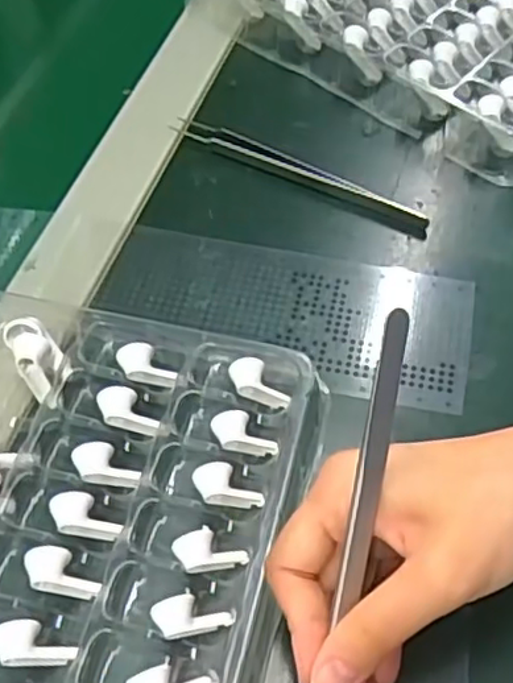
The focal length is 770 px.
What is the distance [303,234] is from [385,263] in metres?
0.05

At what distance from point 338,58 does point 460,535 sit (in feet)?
1.09

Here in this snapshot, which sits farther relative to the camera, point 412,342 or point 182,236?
point 182,236

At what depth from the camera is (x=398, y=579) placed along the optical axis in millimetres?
236

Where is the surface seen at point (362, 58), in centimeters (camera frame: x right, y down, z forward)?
(6.4, -16.9, 45.8)

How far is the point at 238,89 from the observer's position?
1.565 ft

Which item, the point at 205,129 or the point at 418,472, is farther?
the point at 205,129

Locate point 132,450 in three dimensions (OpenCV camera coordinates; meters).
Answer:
(-0.050, 0.045, 0.323)

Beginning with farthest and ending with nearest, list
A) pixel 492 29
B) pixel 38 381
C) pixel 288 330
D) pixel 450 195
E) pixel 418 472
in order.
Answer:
pixel 492 29
pixel 450 195
pixel 288 330
pixel 38 381
pixel 418 472

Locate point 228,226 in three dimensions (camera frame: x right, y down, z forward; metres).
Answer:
(-0.014, -0.061, 0.411)

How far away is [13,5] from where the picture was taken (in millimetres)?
925

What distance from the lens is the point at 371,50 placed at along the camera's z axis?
0.47 metres

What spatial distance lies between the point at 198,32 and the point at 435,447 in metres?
0.35

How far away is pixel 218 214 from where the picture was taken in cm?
41.7

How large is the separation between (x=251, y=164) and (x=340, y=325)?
0.12 m

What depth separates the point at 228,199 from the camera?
0.42 metres

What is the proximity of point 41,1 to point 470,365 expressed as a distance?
0.77 metres

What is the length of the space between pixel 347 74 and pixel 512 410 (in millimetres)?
243

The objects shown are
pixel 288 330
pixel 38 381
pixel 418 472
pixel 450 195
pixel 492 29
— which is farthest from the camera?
pixel 492 29

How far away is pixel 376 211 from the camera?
0.41 m

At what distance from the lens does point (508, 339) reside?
0.36 meters

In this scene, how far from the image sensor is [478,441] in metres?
0.26

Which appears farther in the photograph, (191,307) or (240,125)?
(240,125)
